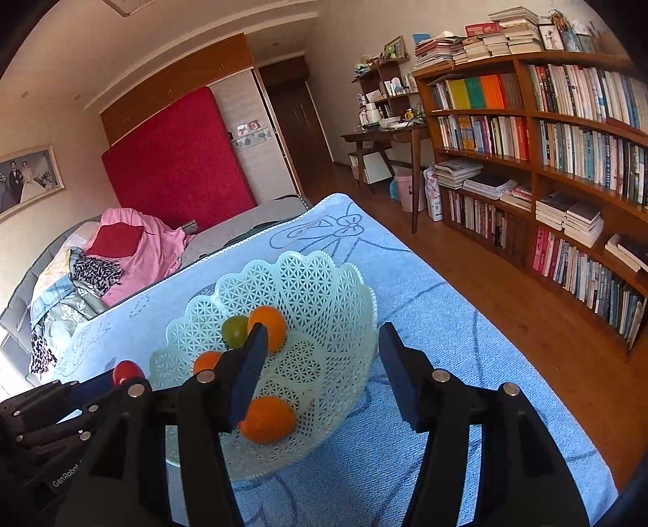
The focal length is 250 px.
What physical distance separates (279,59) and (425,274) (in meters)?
5.30

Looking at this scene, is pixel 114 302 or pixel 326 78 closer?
pixel 114 302

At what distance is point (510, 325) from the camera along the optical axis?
0.85 metres

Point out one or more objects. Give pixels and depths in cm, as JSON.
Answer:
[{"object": "green tomato", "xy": [234, 329], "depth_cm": 22.3}, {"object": "basket", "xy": [324, 280], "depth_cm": 22.7}]

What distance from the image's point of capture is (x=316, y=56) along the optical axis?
3.13 metres

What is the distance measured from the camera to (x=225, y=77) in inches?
94.80

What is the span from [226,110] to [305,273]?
3.36 m

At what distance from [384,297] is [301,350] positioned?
97 mm

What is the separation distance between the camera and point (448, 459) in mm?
41

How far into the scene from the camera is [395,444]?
0.12m

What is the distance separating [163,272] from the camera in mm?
1454

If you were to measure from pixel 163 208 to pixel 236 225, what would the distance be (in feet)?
5.22

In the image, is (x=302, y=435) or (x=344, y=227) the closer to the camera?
(x=302, y=435)

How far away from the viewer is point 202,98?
2219 mm

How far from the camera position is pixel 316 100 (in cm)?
426.8

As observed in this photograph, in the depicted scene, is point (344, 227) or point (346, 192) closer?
point (344, 227)

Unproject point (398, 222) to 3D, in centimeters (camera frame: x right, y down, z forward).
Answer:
(63.6, -35.4, 195.1)

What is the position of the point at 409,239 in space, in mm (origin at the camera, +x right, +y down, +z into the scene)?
(632, -190, 1694)
